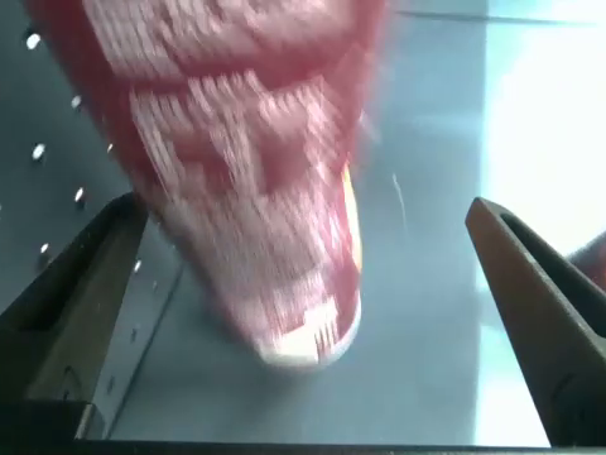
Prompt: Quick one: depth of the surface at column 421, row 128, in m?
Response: ~0.278 meters

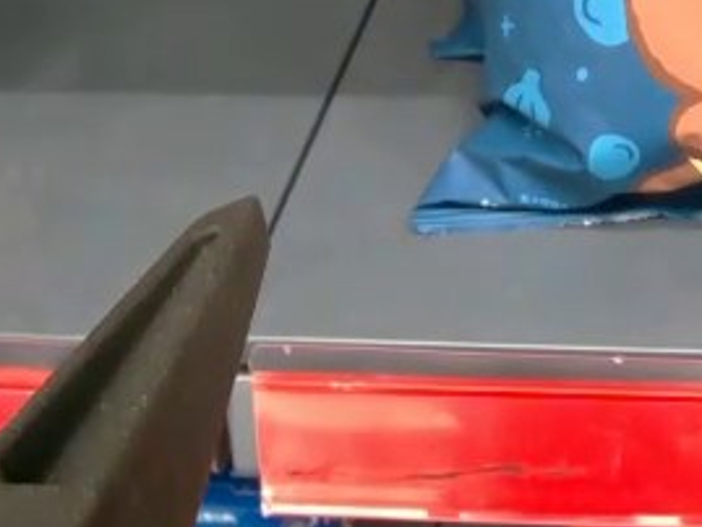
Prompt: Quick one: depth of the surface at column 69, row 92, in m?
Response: ~0.376 meters

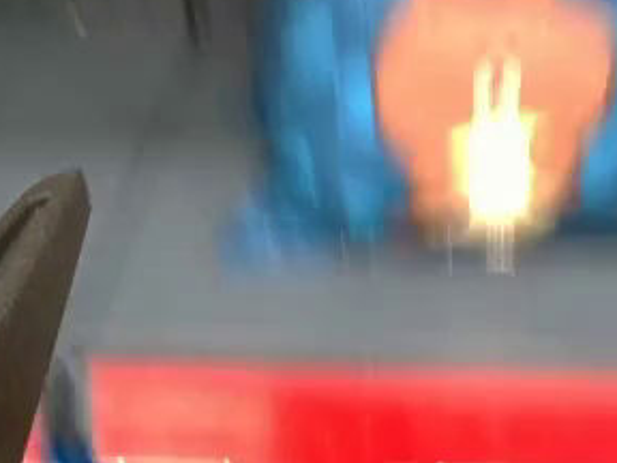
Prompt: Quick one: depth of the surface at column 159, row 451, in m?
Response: ~0.264 meters

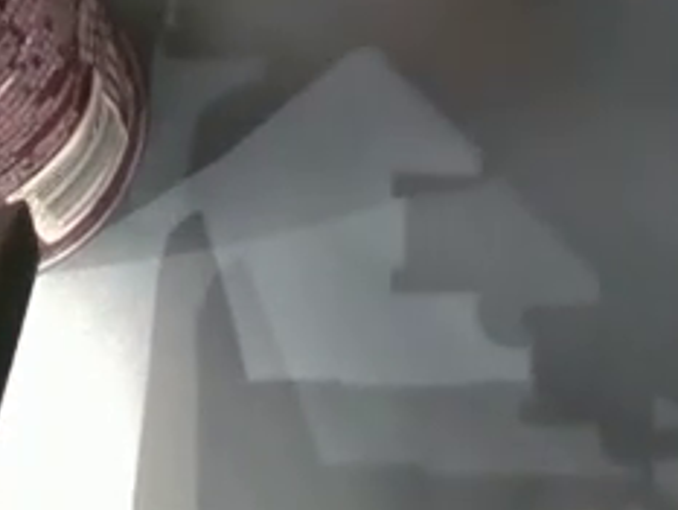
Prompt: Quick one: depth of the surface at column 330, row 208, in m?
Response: ~0.205 meters

